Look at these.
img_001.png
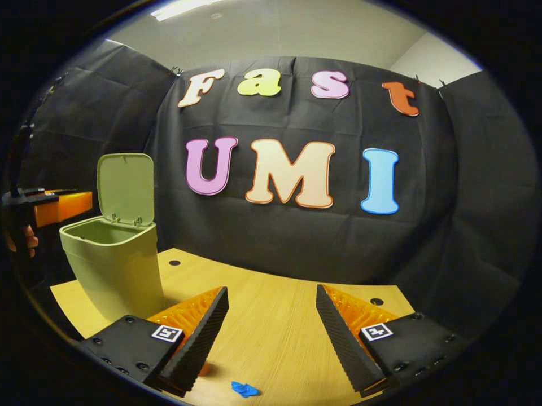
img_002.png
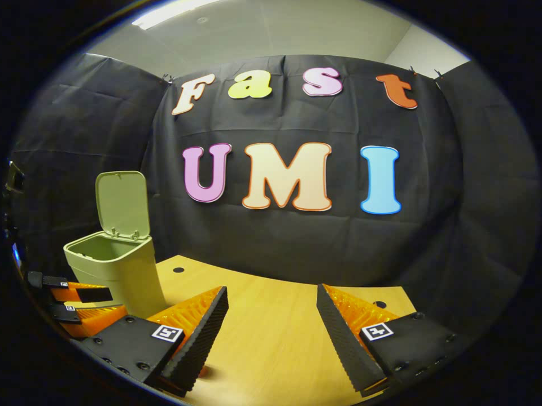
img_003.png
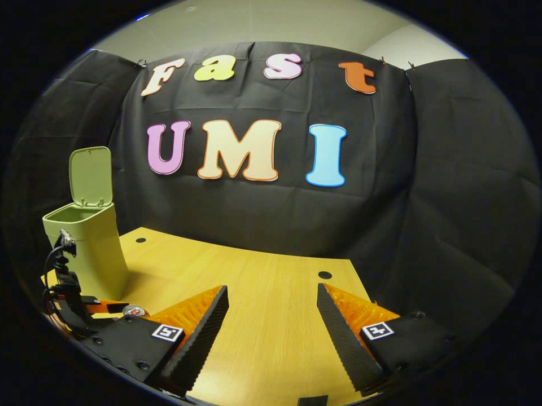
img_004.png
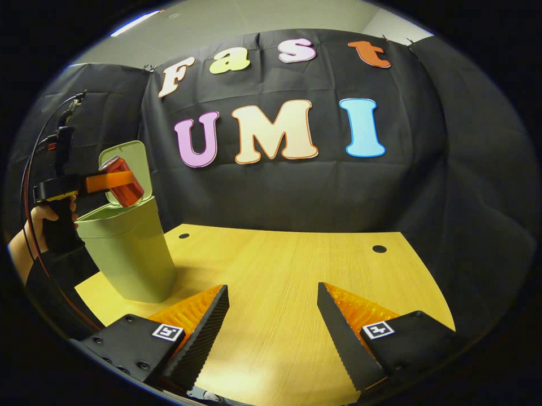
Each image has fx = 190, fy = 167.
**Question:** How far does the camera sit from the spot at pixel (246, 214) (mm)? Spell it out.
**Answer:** Eight hundred forty-four millimetres.

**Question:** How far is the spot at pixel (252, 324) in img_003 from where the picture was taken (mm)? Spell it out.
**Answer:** Three hundred forty-eight millimetres.

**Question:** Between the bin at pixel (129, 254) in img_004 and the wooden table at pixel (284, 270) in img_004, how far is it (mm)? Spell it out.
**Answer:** Four hundred ten millimetres.

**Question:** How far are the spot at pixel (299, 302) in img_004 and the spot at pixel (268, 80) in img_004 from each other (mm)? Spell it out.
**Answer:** Nine hundred forty-five millimetres.

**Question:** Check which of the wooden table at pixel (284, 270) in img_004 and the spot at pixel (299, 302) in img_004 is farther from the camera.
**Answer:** The wooden table at pixel (284, 270) in img_004.

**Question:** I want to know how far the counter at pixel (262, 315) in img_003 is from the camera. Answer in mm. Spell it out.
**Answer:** Three hundred eighty-two millimetres.

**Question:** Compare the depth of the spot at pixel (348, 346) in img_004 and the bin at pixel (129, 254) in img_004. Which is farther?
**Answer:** The bin at pixel (129, 254) in img_004.

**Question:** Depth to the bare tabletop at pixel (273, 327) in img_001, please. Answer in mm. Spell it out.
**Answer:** Three hundred seventy-seven millimetres.

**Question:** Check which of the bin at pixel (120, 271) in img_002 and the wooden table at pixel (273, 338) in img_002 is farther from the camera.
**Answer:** The wooden table.

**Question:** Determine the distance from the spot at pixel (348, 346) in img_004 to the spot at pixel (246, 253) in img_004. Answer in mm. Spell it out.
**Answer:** Five hundred seventy-six millimetres.

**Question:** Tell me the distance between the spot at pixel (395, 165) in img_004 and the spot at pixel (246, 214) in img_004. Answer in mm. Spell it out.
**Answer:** Six hundred eighty-nine millimetres.

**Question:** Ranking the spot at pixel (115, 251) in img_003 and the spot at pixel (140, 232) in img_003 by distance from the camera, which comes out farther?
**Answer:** The spot at pixel (140, 232) in img_003.

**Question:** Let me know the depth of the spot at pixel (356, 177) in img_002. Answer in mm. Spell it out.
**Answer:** Six hundred eleven millimetres.

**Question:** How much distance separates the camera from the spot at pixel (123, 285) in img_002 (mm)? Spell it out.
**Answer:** Two hundred thirty millimetres.

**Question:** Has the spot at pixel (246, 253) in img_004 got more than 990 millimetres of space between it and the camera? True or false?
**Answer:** False.

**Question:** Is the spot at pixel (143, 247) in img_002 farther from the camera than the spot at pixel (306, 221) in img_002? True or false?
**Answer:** False.

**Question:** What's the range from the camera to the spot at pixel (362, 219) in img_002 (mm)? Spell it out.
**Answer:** Six hundred three millimetres.

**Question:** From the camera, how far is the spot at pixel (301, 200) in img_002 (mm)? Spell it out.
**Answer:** Six hundred seventy-five millimetres.

